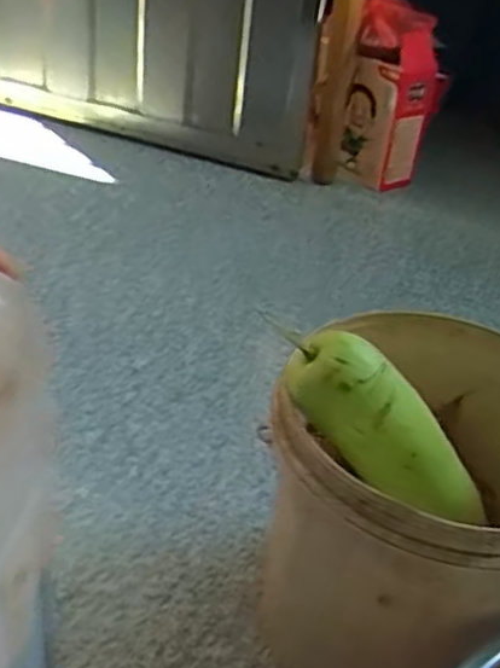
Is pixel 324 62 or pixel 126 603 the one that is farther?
pixel 324 62

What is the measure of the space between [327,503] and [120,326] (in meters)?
0.636

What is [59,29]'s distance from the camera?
1596 millimetres

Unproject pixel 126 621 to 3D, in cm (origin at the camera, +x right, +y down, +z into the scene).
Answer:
(-11.1, 25.9, 70.0)

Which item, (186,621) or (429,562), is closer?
(429,562)

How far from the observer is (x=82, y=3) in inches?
60.07

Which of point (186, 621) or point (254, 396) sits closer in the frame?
point (186, 621)

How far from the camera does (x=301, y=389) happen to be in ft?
1.824

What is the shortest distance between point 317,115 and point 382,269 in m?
0.492

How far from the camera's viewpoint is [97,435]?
90.6cm

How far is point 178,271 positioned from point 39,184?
36.2 centimetres

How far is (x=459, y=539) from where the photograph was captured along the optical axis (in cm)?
48.2

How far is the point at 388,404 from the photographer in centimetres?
55.3

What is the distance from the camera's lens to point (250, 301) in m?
1.213

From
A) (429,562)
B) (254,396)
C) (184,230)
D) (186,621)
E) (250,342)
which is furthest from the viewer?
(184,230)

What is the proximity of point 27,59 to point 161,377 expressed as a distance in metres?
0.956

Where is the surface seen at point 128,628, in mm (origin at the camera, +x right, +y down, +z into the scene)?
(-108, 263, 693)

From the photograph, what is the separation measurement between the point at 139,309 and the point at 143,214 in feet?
1.163

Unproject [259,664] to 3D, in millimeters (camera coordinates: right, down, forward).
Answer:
(8, 291, 675)

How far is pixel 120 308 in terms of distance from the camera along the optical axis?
1129 mm

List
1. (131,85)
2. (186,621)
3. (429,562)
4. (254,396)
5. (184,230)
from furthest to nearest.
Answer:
(131,85)
(184,230)
(254,396)
(186,621)
(429,562)

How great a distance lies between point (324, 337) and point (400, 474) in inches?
4.85

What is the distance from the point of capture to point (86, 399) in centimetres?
93.7
